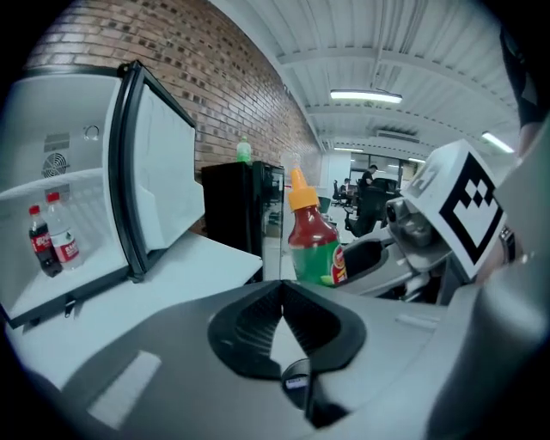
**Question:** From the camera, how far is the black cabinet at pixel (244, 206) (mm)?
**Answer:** From the lens, the black cabinet at pixel (244, 206) is about 629mm away.

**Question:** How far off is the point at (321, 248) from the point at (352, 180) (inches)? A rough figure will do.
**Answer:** The distance separating the point at (352, 180) and the point at (321, 248) is roughly 246in.

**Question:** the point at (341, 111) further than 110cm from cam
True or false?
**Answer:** true

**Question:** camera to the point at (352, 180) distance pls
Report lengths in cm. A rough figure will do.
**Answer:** Relative to the camera, the point at (352, 180) sits at a depth of 517cm.

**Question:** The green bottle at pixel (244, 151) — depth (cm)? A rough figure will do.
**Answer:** Relative to the camera, the green bottle at pixel (244, 151) sits at a depth of 80cm.

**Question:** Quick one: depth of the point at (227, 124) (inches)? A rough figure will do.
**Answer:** The camera sees the point at (227, 124) at a depth of 32in.

